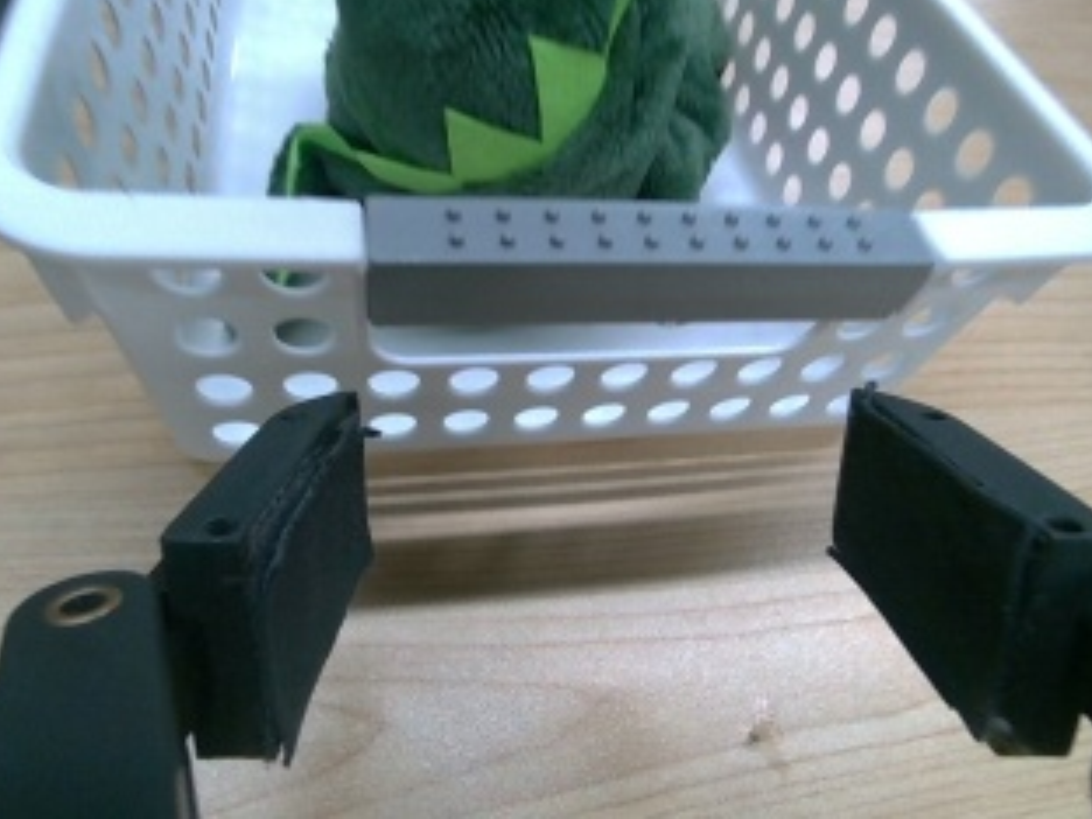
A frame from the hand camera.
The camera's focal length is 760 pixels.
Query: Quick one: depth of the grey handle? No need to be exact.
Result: about 4 inches
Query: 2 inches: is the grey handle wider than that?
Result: no
